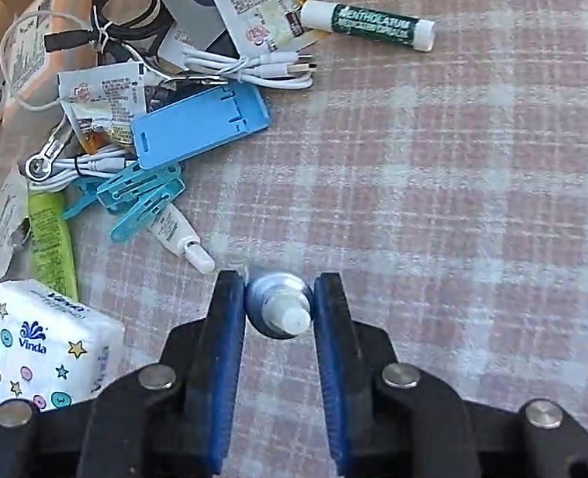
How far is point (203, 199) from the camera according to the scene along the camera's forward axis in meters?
0.267

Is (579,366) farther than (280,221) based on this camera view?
No

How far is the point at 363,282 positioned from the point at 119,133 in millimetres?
164

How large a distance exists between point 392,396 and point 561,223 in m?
0.142

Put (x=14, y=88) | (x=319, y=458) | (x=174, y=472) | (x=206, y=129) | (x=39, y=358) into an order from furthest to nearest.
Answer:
(x=14, y=88), (x=206, y=129), (x=319, y=458), (x=39, y=358), (x=174, y=472)

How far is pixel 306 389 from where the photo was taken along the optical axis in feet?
0.742

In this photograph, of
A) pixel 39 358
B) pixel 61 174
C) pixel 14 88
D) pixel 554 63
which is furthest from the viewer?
pixel 14 88

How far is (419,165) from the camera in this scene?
0.212 metres

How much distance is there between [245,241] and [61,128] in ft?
0.482

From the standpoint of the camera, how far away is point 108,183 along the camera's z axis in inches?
10.50

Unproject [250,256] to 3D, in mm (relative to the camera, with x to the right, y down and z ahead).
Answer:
(-23, 9, 249)

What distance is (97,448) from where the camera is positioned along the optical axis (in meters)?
0.065

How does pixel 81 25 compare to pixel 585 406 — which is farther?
pixel 81 25

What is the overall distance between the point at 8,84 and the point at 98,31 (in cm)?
11.5

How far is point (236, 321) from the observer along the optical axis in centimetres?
11.2

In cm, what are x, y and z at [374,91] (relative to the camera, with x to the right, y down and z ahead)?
(4.0, -7.2, 22.7)

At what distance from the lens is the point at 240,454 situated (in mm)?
239

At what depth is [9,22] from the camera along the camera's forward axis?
1.370ft

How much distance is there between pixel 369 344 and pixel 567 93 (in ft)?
0.525

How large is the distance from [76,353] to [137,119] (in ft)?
0.509

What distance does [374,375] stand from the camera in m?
0.087

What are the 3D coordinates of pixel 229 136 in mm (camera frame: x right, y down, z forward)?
(-35, -54, 250)

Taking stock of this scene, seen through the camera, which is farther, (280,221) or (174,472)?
(280,221)
